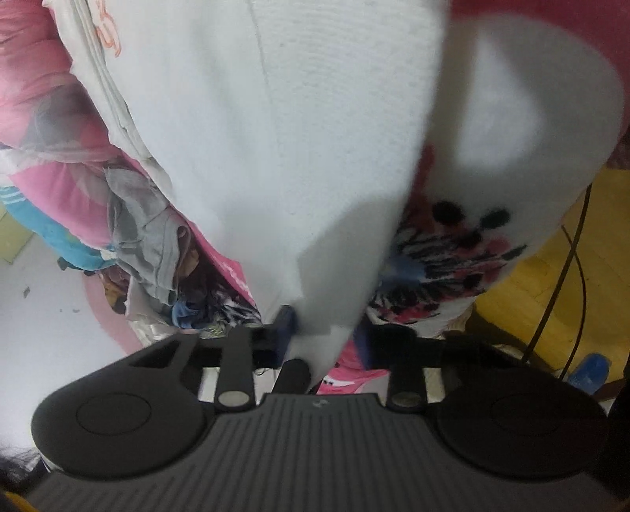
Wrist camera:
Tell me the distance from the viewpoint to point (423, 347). 86 millimetres.
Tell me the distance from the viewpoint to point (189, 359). 72 millimetres.
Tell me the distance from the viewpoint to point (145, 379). 58 millimetres.
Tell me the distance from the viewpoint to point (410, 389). 62 millimetres.
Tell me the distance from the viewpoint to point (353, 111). 70 millimetres.
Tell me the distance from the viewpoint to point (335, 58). 62 millimetres.
